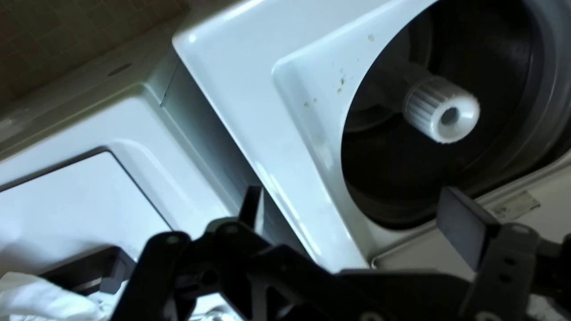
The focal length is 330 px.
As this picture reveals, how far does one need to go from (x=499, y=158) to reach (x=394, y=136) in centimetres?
21.3

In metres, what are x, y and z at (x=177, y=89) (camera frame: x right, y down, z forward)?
(-0.157, -0.104, 0.469)

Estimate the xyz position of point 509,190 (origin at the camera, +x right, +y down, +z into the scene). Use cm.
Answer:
(43.5, 5.6, 64.2)

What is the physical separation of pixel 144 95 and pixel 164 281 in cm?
33.7

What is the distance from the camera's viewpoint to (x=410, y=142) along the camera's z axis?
26.77 inches

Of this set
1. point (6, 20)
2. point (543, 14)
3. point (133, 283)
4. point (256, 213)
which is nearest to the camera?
point (133, 283)

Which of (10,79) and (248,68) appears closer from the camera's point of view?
(248,68)

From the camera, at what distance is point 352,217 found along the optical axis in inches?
22.28

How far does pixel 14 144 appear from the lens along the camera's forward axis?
1.302ft

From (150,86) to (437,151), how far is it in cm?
56.5

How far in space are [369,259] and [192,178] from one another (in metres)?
0.371

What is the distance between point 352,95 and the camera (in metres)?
0.448

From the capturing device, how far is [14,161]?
38.5 cm

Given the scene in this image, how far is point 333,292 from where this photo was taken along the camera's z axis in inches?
3.02

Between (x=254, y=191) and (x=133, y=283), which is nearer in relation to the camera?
(x=133, y=283)

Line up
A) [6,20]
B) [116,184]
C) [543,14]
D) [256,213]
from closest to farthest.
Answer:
[256,213], [116,184], [543,14], [6,20]

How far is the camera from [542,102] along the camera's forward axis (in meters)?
0.585

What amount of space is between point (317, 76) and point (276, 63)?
0.200ft

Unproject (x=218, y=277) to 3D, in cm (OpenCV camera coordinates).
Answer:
(-2.4, 4.1, 11.6)

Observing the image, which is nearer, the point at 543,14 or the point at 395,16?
the point at 395,16

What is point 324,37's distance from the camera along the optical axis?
15.22 inches

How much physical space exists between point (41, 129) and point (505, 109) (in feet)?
2.499

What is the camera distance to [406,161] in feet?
2.218
